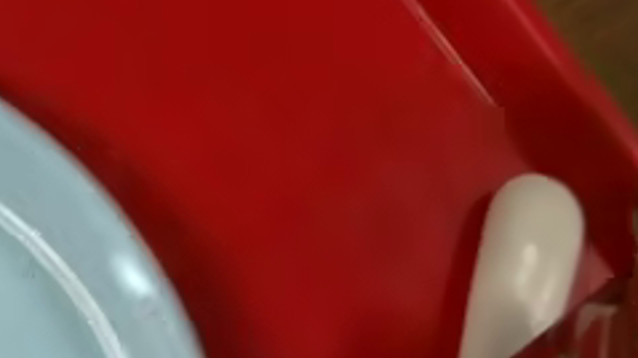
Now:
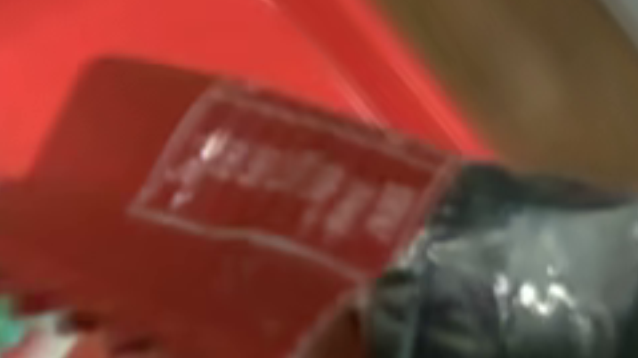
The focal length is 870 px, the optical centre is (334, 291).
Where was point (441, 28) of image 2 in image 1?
out of view
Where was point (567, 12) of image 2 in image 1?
out of view
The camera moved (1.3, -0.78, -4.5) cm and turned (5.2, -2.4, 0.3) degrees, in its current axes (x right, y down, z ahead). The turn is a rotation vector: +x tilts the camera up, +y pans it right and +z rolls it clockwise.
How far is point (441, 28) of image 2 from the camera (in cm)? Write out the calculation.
Match in image 1: out of view, so can't triangulate
Depth: about 26.9 cm
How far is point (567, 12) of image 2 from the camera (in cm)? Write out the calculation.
Match in image 1: out of view, so can't triangulate
Depth: about 28.1 cm
